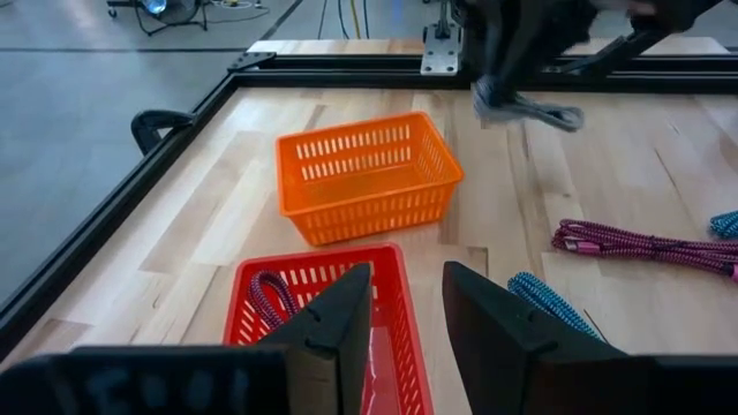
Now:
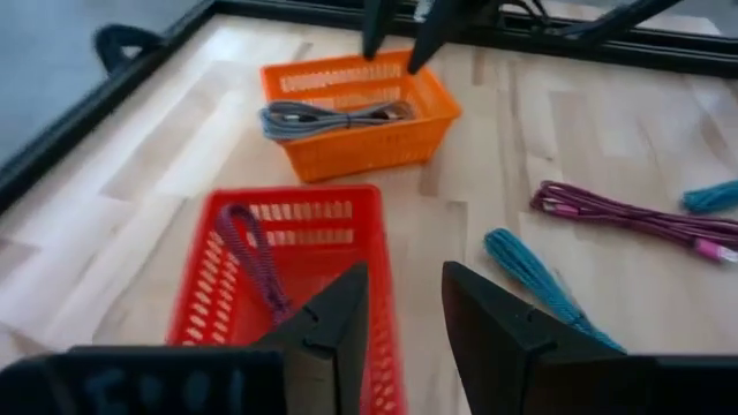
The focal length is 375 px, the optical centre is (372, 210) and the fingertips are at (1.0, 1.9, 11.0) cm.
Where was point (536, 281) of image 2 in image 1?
[558, 316]
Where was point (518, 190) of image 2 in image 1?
[538, 231]
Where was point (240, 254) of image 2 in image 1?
[272, 320]
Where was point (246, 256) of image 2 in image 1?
[276, 320]
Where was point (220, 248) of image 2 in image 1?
[253, 316]
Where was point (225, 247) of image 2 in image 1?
[257, 314]
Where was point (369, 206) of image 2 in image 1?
[391, 263]
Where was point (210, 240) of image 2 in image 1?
[244, 309]
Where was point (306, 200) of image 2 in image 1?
[329, 262]
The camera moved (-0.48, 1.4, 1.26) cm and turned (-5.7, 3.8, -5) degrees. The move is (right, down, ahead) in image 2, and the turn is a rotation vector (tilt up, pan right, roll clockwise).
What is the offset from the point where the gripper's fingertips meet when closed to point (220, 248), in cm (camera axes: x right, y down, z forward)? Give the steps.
Same point in image 1: (253, 316)
Lens distortion: small
Corrected for the turn = (253, 316) rotated by (5.7, -3.8, 5) degrees = (221, 267)
Parallax in y = 267 - 248 = 19 px
Pixels from centre = 267 - 210 = 57 px
Depth = (focal length · move down - pixels from centre · move ahead) / parallax = (375 · 1.4 - 57 · 1.26) / 19 = (525 - 71.82) / 19 = 453.18 / 19 = 23.9 cm
Right of the camera = (x - centre x) · depth / focal length = (220 - 372) · 23.9 / 375 = -9.7 cm
Down from the camera = (y - centre y) · depth / focal length = (248 - 210) · 23.9 / 375 = 2.4 cm
Offset = (right, down, depth) - fingertips = (-9.7, 2.4, 23.9) - (1.0, 1.9, 11.0) = (-10.7, 0.5, 12.9) cm
Would the fingertips close on that exact spot? no
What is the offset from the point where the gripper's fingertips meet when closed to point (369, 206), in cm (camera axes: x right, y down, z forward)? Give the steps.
Same point in image 1: (391, 263)
Lens distortion: small
Corrected for the turn = (391, 263) rotated by (5.7, -3.8, 5) degrees = (363, 226)
Parallax in y = 226 - 206 = 20 px
Pixels from centre = 226 - 210 = 16 px
Depth = (focal length · move down - pixels from centre · move ahead) / parallax = (375 · 1.4 - 16 · 1.26) / 20 = (525 - 20.16) / 20 = 504.84 / 20 = 25.2 cm
Right of the camera = (x - centre x) · depth / focal length = (369 - 372) · 25.2 / 375 = -0.2 cm
Down from the camera = (y - centre y) · depth / focal length = (206 - 210) · 25.2 / 375 = -0.3 cm
Offset = (right, down, depth) - fingertips = (-0.2, -0.3, 25.2) - (1.0, 1.9, 11.0) = (-1.2, -2.2, 14.2) cm
Would the fingertips close on that exact spot? no
